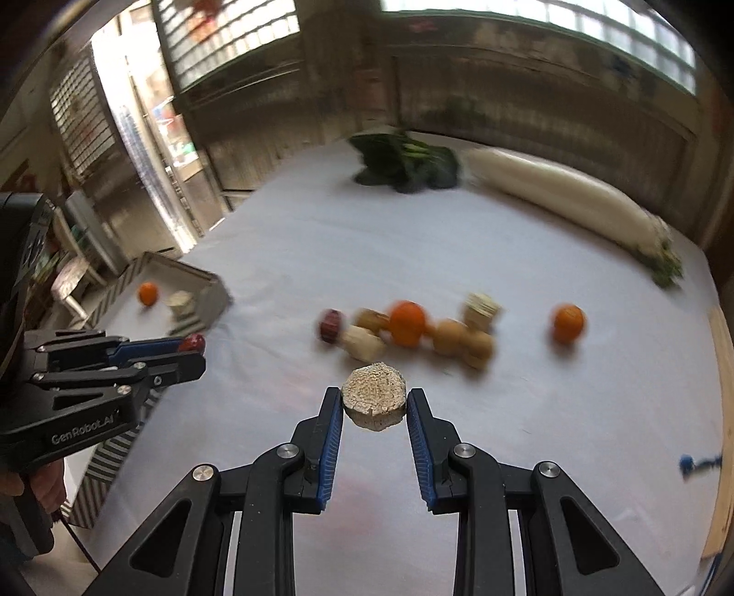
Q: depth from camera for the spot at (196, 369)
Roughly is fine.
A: About 15 centimetres from the camera.
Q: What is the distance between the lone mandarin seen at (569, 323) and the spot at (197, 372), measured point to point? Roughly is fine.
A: Roughly 27 centimetres in a straight line.
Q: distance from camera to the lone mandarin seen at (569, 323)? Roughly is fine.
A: The depth is 18 centimetres.
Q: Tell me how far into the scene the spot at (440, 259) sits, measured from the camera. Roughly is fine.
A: Estimated at 27 centimetres.
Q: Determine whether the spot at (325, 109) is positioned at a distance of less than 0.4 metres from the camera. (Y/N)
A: N
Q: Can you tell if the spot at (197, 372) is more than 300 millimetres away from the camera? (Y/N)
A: N
